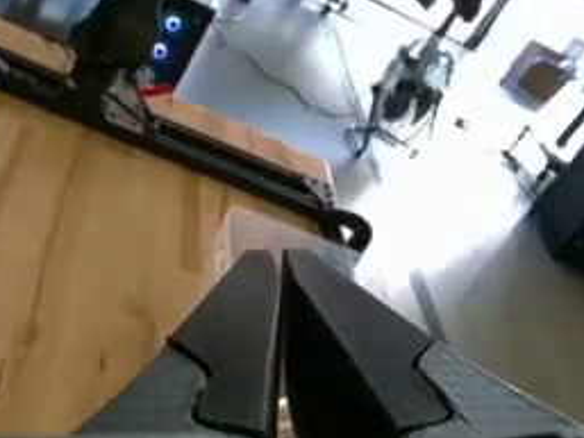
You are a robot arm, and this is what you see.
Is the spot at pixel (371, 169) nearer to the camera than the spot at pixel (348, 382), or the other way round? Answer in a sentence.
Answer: Out of the spot at pixel (348, 382) and the spot at pixel (371, 169), closest to the camera is the spot at pixel (348, 382).
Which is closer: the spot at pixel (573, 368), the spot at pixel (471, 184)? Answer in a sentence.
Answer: Comparing how far the spot at pixel (573, 368) and the spot at pixel (471, 184) are from the camera, the nearer is the spot at pixel (573, 368).
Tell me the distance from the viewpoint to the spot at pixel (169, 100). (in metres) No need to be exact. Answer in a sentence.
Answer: The spot at pixel (169, 100) appears at a camera distance of 1.1 m.
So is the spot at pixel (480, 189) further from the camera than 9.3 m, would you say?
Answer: Nope
